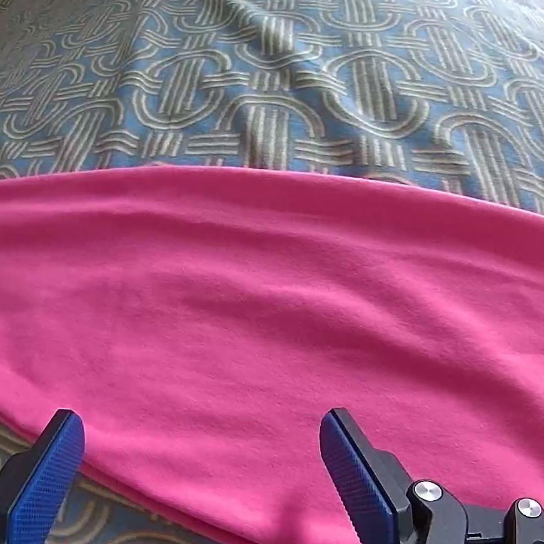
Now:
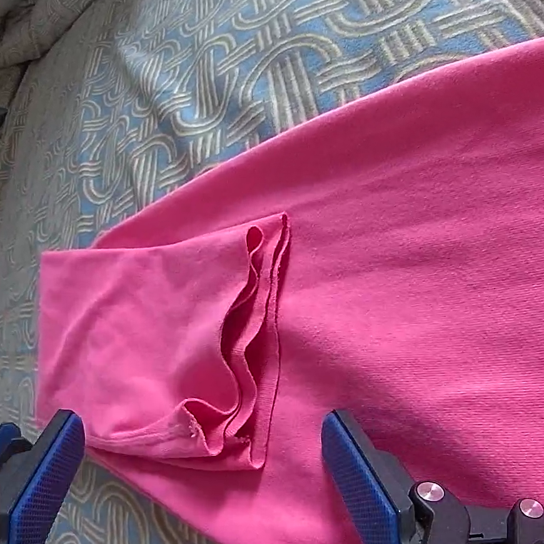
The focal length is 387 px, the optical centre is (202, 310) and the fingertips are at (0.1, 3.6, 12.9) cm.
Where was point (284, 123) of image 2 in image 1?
[490, 192]
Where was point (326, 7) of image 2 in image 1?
[516, 115]
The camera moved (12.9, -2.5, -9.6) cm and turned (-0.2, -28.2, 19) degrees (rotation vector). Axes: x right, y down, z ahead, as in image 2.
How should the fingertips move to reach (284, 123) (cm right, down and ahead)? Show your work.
Same point in image 1: (490, 192)
Lens distortion: too large to triangulate
Estimated depth ≈ 16.5 cm
Right of the camera ≈ 3.9 cm
Down from the camera ≈ -8.8 cm
From the fingertips = (right, down, depth) - fingertips = (3.9, -8.8, 16.5) - (0.1, 3.6, 12.9) = (3.8, -12.4, 3.6) cm
Between the fingers? no
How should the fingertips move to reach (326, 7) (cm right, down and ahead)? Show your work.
Same point in image 1: (516, 115)
Lens distortion: too large to triangulate
Estimated depth ≈ 15.1 cm
Right of the camera ≈ 6.6 cm
Down from the camera ≈ -16.2 cm
From the fingertips = (right, down, depth) - fingertips = (6.6, -16.2, 15.1) - (0.1, 3.6, 12.9) = (6.5, -19.8, 2.2) cm
Between the fingers? no
